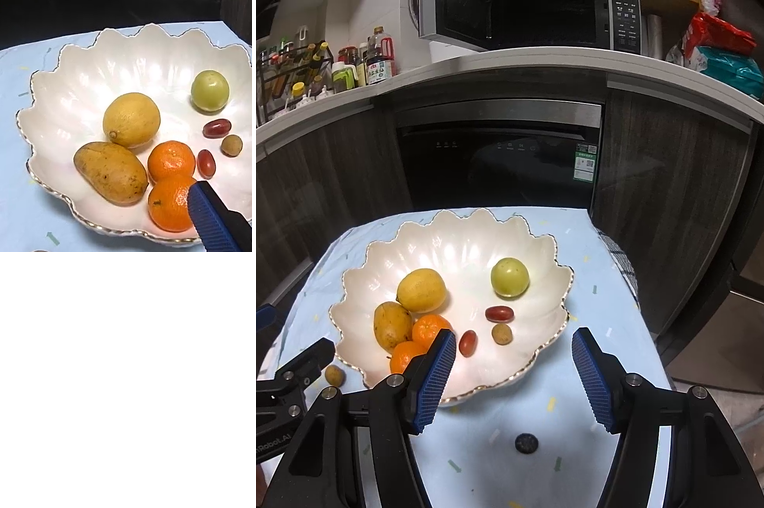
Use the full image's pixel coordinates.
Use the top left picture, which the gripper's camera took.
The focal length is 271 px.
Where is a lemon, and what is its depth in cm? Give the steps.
Pixel: (131, 120)
Edge pixels: (106, 109), (158, 130)
Size in pixels = √((158 − 106)² + (130 − 109)²) = 56 px
Real size ≈ 5.5 cm
Distance from the camera = focal length × real size / size in pixels = 271 × 5.5 / 56 = 26.6 cm
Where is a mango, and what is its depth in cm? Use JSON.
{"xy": [111, 173], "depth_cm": 22.1}
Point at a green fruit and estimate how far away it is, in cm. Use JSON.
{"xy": [210, 91], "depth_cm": 28.6}
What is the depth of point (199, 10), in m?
0.533
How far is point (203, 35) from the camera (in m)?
0.325
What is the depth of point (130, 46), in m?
0.348
